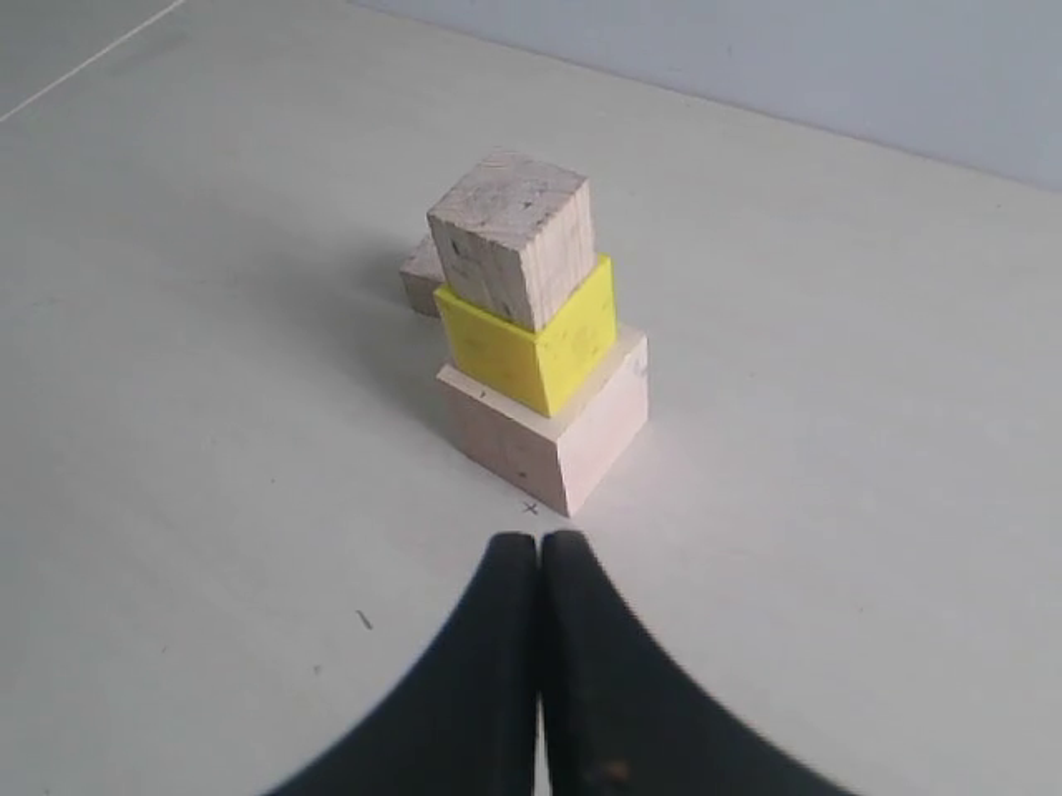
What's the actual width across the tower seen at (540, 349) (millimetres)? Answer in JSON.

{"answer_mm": 96}

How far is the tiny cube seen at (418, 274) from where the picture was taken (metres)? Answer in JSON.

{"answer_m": 0.535}

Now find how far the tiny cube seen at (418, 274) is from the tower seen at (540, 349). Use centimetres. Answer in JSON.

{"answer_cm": 19.7}

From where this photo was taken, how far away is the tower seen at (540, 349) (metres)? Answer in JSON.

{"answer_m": 0.361}

